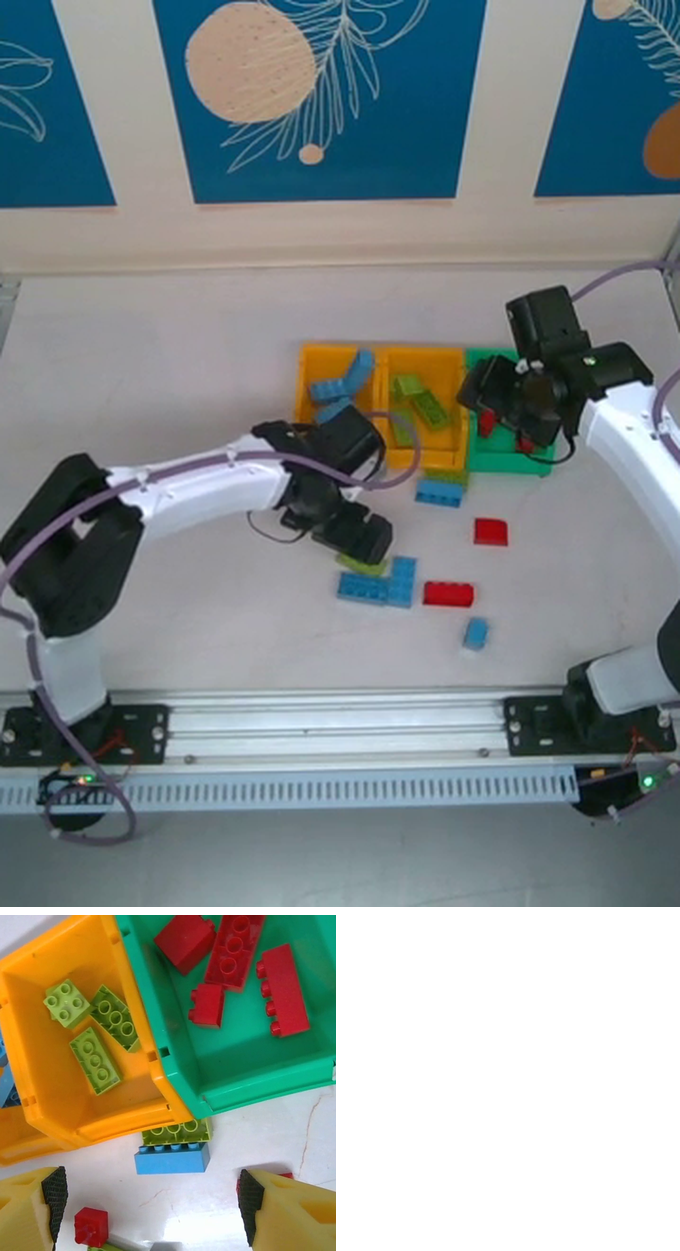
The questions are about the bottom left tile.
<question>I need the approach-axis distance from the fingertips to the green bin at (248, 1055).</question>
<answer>15.6 centimetres</answer>
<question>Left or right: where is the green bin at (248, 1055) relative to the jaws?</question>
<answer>right</answer>
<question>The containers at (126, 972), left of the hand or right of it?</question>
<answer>left</answer>
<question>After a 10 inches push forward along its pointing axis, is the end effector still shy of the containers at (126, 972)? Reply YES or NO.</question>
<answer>NO</answer>
